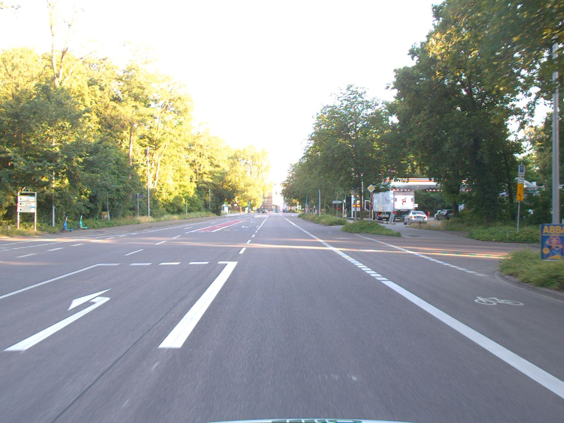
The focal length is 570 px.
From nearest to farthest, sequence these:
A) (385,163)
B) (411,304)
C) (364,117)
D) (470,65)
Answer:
(411,304), (470,65), (364,117), (385,163)

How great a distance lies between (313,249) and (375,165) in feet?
61.8

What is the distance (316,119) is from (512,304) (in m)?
32.2

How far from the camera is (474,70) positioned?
10278mm

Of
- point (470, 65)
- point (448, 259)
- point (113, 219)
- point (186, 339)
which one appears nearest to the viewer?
point (186, 339)

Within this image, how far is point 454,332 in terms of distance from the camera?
731 centimetres

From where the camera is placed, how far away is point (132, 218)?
6087 centimetres

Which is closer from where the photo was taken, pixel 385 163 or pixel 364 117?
pixel 364 117

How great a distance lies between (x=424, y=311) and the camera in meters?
8.65

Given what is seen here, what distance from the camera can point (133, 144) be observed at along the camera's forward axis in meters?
66.9

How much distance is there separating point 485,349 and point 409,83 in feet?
109

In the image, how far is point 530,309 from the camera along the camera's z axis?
9116 mm

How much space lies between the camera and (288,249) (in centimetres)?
2201

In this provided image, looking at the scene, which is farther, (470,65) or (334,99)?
(334,99)

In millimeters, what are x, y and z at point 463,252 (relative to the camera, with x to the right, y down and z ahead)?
(6984, 1501, 21820)

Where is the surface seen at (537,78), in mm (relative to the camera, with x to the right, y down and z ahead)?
(4646, -2313, 10295)

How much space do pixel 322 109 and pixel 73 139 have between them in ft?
60.2

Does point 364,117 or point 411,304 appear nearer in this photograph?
point 411,304

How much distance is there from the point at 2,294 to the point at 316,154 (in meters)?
32.8

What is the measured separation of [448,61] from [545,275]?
4767 millimetres

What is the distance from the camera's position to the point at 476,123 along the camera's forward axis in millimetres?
35710

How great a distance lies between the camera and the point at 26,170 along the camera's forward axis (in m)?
35.1

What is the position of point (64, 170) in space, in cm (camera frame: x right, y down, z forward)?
(-1561, -284, 4095)
